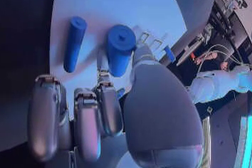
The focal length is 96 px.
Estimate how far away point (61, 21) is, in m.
0.068
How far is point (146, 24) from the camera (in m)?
0.145
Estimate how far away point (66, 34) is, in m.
0.081
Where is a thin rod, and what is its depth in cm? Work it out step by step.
Pixel: (74, 44)
Endpoints: (69, 73), (79, 17)
Size in pixels = sqrt((79 - 69)**2 + (73 - 17)**2) = 57 px
Physical size ~ 4.9 cm
Depth = focal length * physical size / size in pixels = 96 * 4.9 / 57 = 8.3 cm
